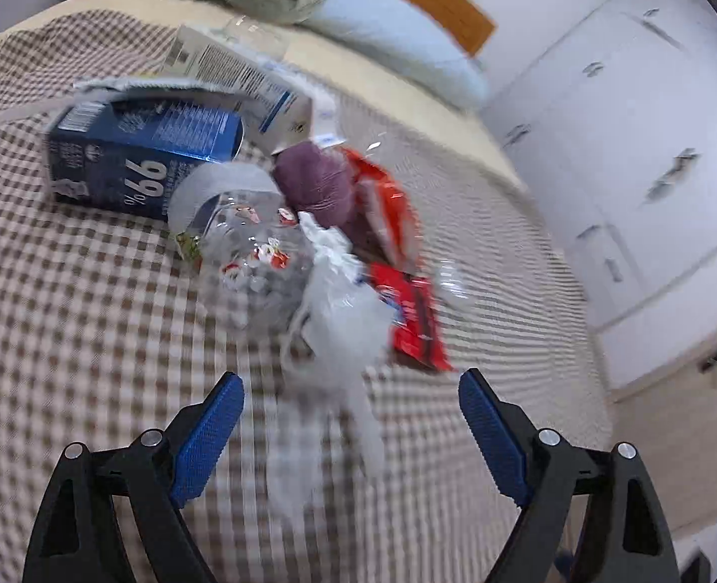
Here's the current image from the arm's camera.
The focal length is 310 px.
which nearer the surface at 442,270 or the surface at 490,430: surface at 490,430
which nearer the surface at 166,116 or the surface at 339,44: surface at 166,116
which nearer the surface at 363,87 or the surface at 517,370: surface at 517,370
